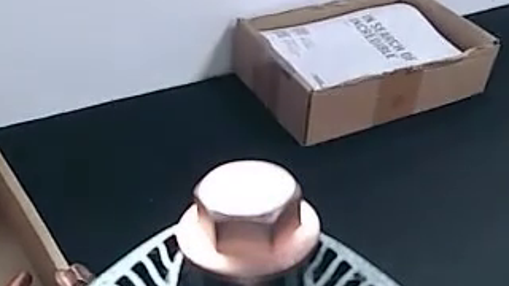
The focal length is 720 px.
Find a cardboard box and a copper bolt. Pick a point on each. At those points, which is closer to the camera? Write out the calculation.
Cardboard box: pixel (315, 116), depth ≈ 49.7 cm
Copper bolt: pixel (248, 228), depth ≈ 10.2 cm
Depths: 10.2 < 49.7
Closer to the camera: copper bolt
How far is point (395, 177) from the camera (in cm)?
50.3
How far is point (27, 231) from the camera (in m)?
0.375
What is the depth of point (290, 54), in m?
0.542
